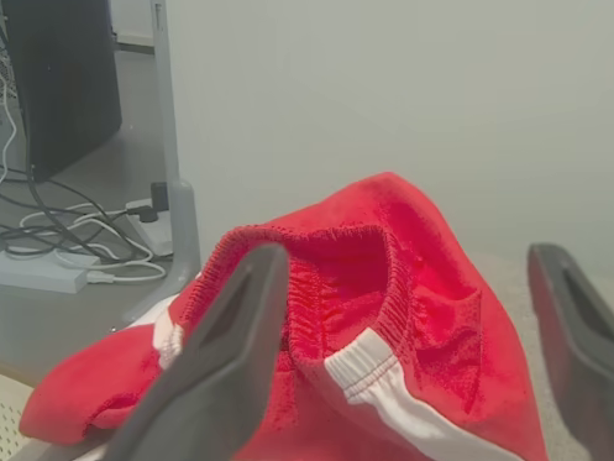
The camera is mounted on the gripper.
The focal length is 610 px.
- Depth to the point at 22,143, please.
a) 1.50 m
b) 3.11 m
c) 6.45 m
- a)
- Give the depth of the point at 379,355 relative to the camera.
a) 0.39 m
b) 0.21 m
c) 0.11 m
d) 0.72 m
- b)
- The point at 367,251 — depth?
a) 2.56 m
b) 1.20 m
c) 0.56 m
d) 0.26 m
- d)
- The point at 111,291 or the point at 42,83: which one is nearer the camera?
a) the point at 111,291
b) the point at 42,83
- a)
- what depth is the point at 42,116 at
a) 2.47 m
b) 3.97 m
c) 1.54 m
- c)
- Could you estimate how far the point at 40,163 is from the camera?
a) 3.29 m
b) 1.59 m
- b)
